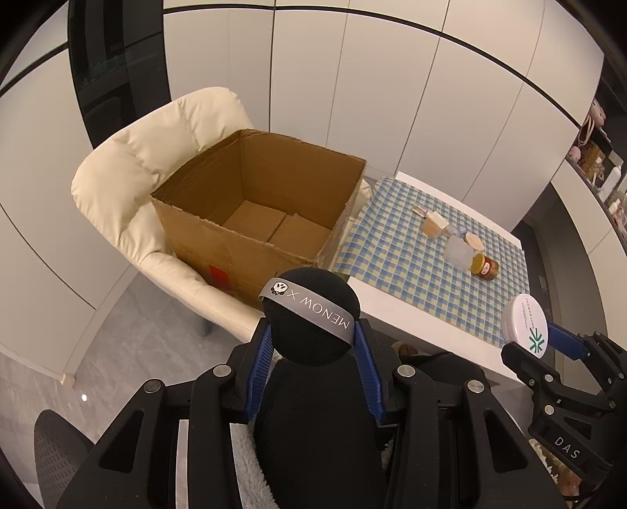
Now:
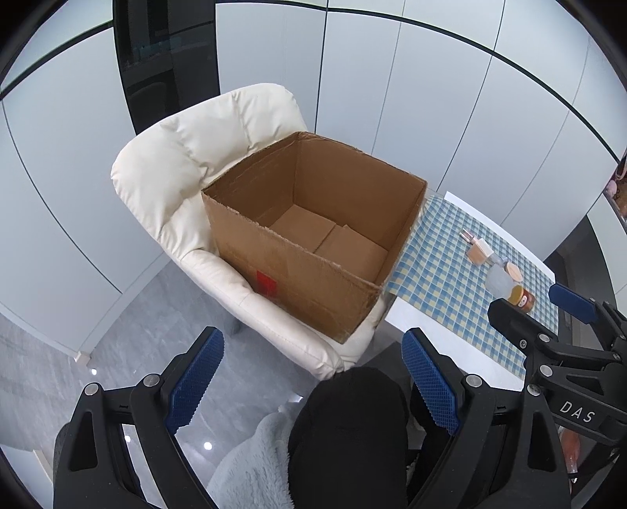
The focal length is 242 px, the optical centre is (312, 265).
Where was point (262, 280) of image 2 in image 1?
[215, 273]
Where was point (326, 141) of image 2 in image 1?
[265, 135]
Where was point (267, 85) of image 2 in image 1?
[210, 89]
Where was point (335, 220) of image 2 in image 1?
[285, 210]
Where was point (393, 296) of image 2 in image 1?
[346, 276]
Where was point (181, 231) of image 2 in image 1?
[138, 237]
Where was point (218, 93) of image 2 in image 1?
[168, 102]
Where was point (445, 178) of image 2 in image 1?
[402, 160]
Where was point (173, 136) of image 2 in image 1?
[125, 148]
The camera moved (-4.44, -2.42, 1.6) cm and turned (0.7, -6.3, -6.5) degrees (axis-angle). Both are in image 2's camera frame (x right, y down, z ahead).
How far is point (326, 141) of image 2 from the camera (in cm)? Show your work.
Same point in image 1: (265, 135)
Lens distortion: too large to triangulate
Estimated depth ≈ 45.6 cm
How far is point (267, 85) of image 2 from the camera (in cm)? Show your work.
Same point in image 1: (210, 89)
Lens distortion: too large to triangulate
Estimated depth ≈ 49.4 cm
